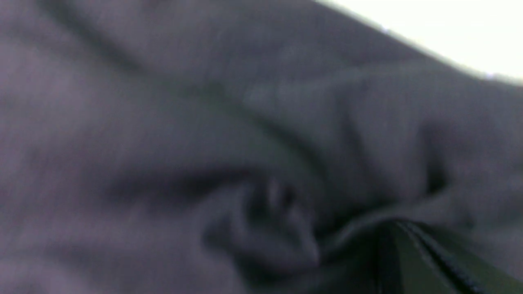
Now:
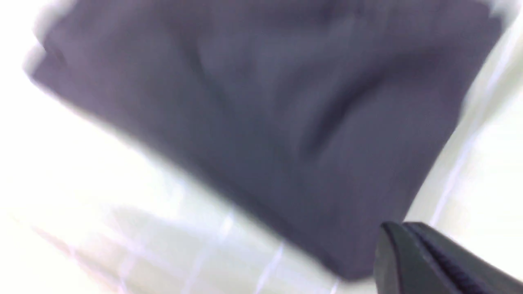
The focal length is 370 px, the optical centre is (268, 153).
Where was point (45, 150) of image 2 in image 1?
out of view
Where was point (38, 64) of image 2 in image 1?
out of view
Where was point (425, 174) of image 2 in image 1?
out of view
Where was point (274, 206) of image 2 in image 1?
out of view
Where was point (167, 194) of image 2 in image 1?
out of view
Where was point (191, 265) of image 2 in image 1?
out of view
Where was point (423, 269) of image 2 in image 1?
on the gripper
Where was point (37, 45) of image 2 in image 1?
out of view
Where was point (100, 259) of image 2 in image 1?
out of view
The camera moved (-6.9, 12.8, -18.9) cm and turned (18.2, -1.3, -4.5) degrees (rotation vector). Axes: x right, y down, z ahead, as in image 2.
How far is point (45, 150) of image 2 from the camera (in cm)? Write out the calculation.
Match in image 1: out of view, so can't triangulate
Depth ~ 34.5 cm
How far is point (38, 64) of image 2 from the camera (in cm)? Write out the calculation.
Match in image 1: out of view, so can't triangulate
Depth ~ 36.9 cm
